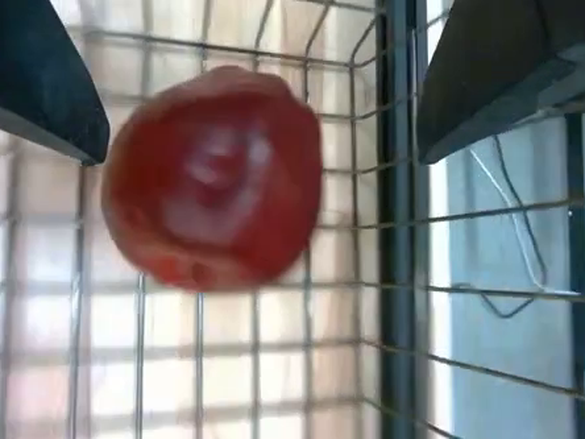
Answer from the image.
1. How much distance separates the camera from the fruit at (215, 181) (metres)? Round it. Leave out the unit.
0.13
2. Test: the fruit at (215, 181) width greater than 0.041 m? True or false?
True.
